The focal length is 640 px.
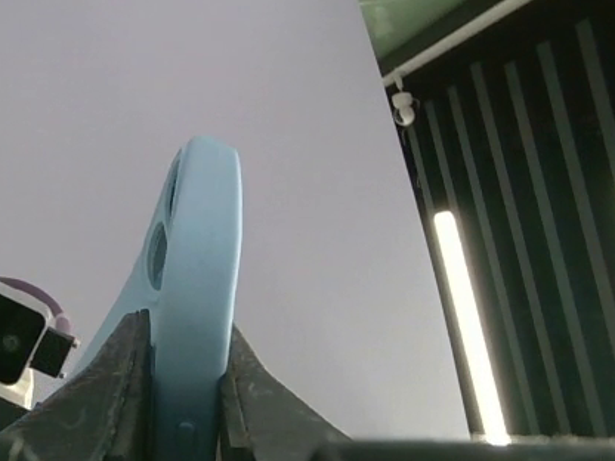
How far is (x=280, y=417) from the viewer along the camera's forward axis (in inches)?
3.34

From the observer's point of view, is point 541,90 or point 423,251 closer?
point 423,251

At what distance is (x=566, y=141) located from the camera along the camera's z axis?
2190 millimetres

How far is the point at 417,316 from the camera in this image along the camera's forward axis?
994 millimetres

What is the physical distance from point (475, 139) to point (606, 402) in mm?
1043

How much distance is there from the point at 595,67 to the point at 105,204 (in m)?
1.696

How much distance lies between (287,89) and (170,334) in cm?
88.6

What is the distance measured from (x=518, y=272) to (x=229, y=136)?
1922 millimetres

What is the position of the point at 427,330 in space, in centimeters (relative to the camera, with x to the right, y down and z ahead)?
(17.6, 15.1, 99.9)

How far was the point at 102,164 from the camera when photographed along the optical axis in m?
0.837

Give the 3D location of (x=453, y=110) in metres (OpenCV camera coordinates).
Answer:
(0.558, -0.473, 2.657)

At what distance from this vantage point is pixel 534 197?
8.086 ft

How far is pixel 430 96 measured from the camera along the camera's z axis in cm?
277.7

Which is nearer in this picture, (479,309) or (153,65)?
(153,65)

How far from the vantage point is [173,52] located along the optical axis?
895mm

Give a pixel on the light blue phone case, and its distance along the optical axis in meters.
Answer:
(197, 257), 0.104 meters

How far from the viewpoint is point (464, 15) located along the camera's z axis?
2.246 metres
